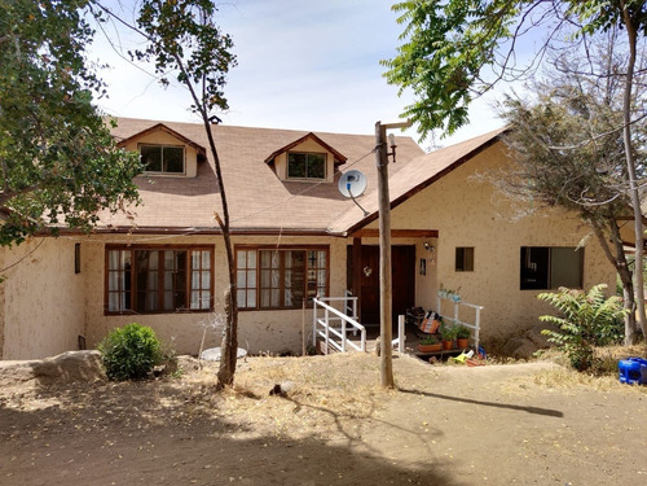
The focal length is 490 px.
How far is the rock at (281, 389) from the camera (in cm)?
719.1
